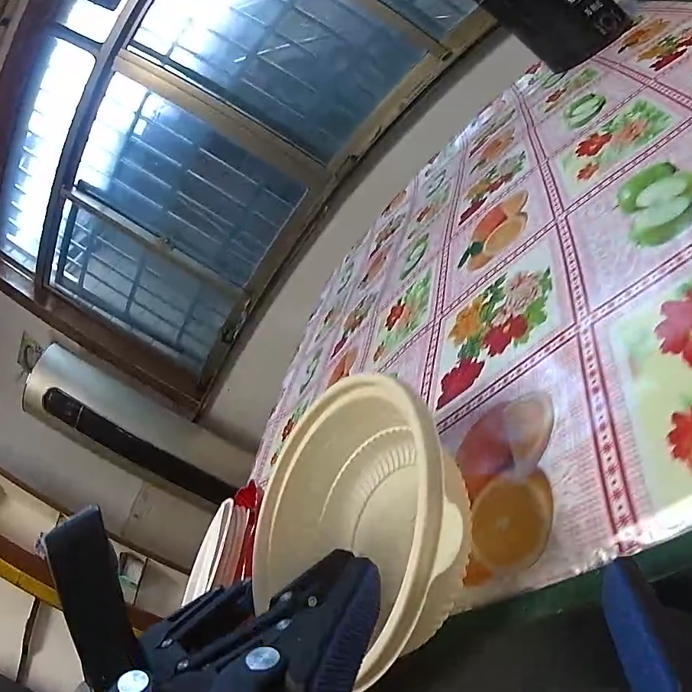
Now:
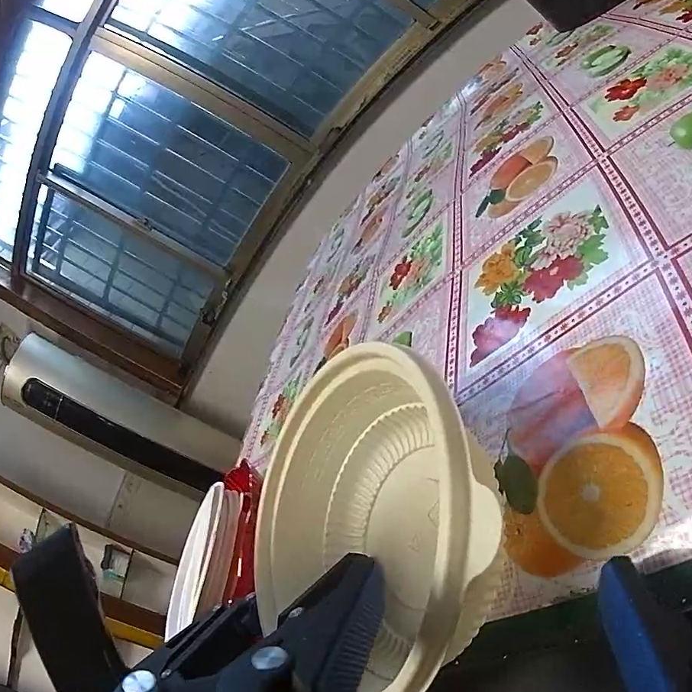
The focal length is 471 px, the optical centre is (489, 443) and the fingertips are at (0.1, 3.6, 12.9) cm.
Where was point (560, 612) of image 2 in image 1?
[498, 612]
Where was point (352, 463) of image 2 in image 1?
[343, 481]
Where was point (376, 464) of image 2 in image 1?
[364, 482]
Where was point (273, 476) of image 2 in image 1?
[272, 500]
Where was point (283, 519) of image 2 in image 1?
[279, 534]
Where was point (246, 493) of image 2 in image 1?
[252, 509]
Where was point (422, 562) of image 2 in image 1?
[399, 565]
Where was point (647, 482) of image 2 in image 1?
[540, 516]
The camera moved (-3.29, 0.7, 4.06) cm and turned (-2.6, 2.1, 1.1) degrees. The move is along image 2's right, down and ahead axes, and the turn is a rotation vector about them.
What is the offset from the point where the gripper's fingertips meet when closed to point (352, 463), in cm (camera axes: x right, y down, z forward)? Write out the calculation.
Match in image 1: (343, 481)
Lens distortion: too large to triangulate
Depth by eye ≈ 21.0 cm
Right of the camera ≈ -6.3 cm
Down from the camera ≈ 0.9 cm
From the fingertips = (right, down, depth) - fingertips = (-6.3, 0.9, 21.0) - (0.1, 3.6, 12.9) = (-6.4, -2.7, 8.1) cm
Between the fingers? no
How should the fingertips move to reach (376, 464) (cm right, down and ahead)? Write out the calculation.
Match in image 1: (364, 482)
Lens distortion: too large to triangulate
Depth by eye ≈ 20.8 cm
Right of the camera = (x - centre x) · depth / focal length = (376 - 489) · 20.8 / 471 = -5.0 cm
Down from the camera = (y - centre y) · depth / focal length = (464 - 443) · 20.8 / 471 = 0.9 cm
From the fingertips = (right, down, depth) - fingertips = (-5.0, 0.9, 20.8) - (0.1, 3.6, 12.9) = (-5.1, -2.7, 7.9) cm
Between the fingers? no
